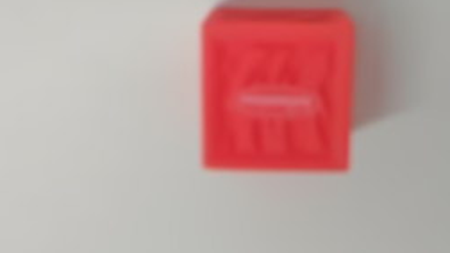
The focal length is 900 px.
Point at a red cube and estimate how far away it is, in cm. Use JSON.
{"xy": [277, 66], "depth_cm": 31.9}
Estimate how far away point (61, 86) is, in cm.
37.4
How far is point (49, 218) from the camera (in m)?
0.391
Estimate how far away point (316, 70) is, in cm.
31.9
